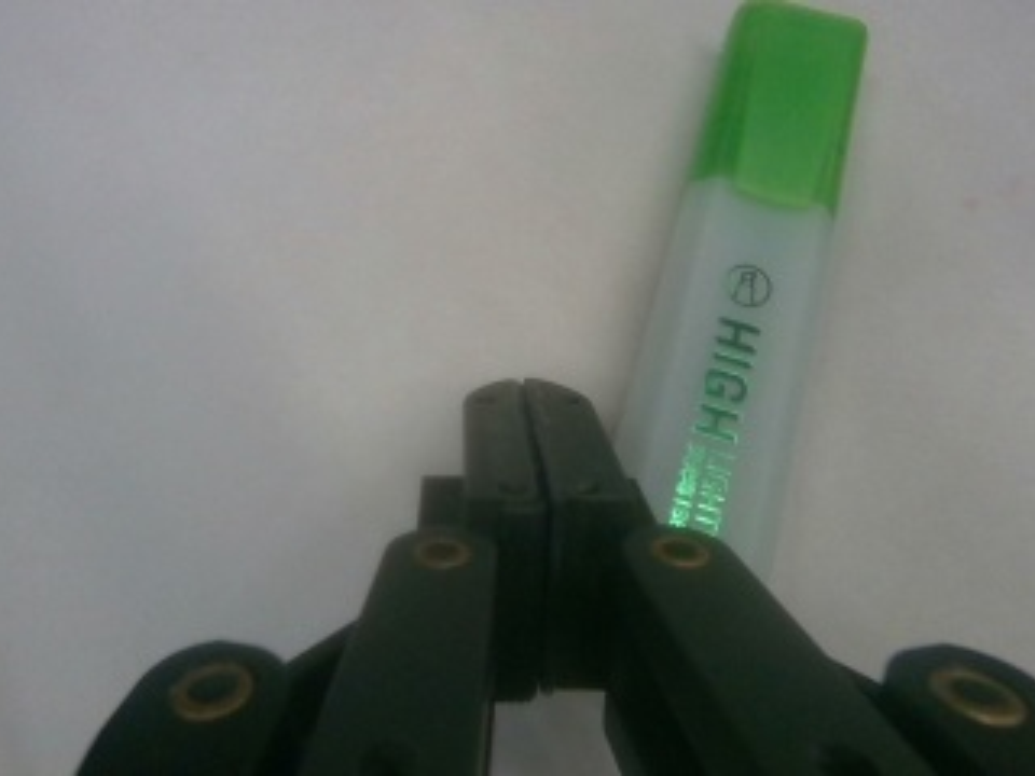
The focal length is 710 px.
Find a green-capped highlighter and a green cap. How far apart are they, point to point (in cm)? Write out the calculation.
Green-capped highlighter: pixel (703, 431), depth: about 10.3 cm
Green cap: pixel (774, 134), depth: about 11.4 cm
Gap in the image plane: about 5.0 cm
Depth gap = 11.4 - 10.3 = 1.1 cm
Total distance = sqrt(gap in the image plane^2 + depth gap^2) = sqrt(5.0^2 + 1.1^2) = 5.1 cm
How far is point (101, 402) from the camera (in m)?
0.119
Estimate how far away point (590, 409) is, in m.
0.092
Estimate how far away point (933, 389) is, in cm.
11.4
